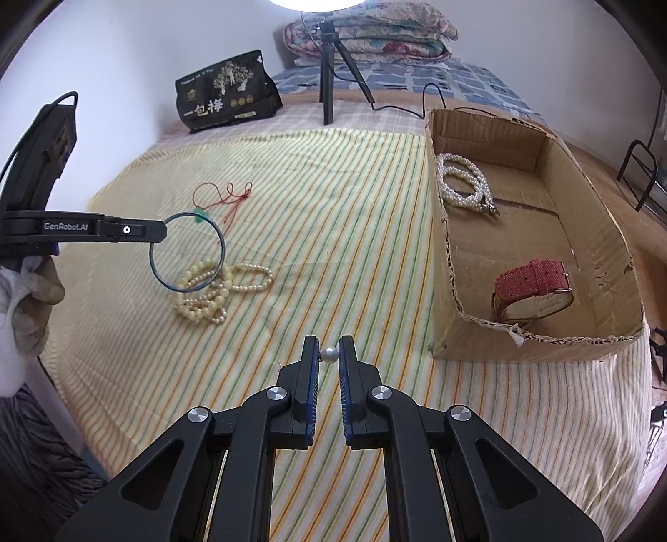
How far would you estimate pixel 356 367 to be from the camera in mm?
93

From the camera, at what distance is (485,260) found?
175 mm

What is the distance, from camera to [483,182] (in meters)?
0.214

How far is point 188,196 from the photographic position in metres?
0.298

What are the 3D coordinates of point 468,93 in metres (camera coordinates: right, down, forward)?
(0.395, -0.519, 0.503)

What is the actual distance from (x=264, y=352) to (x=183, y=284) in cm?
10.5

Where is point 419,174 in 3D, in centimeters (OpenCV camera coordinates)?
(9.9, -11.2, 25.2)

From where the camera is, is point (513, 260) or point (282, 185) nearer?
point (513, 260)

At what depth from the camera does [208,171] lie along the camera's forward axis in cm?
33.0

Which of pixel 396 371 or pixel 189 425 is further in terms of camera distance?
pixel 396 371

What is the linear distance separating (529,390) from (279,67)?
1.349 metres

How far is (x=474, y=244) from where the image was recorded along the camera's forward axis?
187mm

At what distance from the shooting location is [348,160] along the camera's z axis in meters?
0.283

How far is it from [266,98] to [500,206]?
0.446 meters

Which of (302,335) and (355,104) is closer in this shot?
(302,335)

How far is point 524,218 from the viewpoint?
196 mm

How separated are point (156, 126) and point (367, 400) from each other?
773 mm

